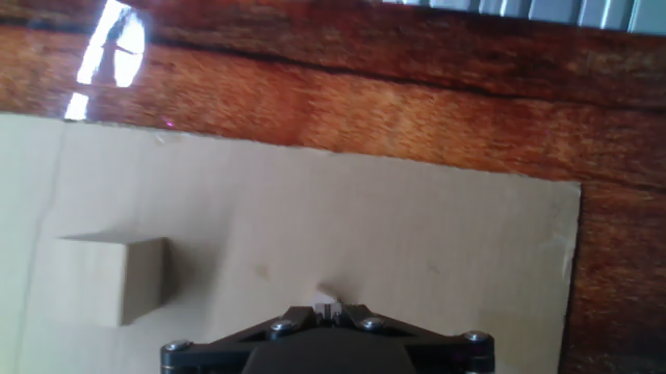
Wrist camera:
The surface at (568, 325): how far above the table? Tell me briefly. Its height is 0.0 cm.
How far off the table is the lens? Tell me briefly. The camera is at 38.9 cm.
